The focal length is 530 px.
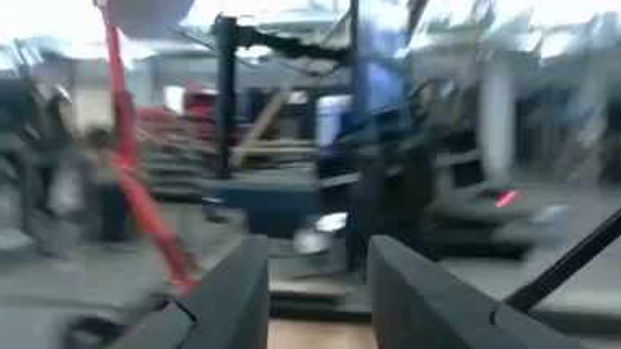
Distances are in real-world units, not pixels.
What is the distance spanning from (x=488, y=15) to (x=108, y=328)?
3031 millimetres

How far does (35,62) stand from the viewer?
10.484 ft

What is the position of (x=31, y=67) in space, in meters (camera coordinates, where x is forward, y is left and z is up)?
(3.176, 1.755, 0.672)

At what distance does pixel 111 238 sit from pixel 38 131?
80.5 centimetres

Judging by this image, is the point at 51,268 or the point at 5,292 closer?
the point at 5,292

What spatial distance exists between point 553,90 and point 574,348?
3.268m

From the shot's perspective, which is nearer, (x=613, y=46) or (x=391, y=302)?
(x=391, y=302)

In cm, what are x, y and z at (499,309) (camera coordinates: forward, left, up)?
(7.5, -2.6, -1.9)

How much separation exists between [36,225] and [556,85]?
3.171 m

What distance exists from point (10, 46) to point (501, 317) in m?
3.847

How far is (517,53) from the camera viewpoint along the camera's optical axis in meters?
3.064

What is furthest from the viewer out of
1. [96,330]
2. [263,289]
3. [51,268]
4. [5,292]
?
[51,268]

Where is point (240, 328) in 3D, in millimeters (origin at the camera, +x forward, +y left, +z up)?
(68, 9, -20)

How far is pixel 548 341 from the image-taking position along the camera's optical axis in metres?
0.066

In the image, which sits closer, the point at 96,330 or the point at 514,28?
the point at 96,330

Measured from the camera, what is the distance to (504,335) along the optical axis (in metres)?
0.067

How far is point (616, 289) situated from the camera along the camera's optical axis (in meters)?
0.680

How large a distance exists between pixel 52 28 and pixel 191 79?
975 mm

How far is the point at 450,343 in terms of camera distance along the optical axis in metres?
0.070

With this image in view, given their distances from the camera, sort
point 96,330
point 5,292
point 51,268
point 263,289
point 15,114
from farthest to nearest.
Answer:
point 15,114 > point 51,268 > point 5,292 > point 96,330 > point 263,289

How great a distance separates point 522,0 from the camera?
118.83 inches

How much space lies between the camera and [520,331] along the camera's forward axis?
0.068 meters

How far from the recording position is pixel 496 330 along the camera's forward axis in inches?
2.70
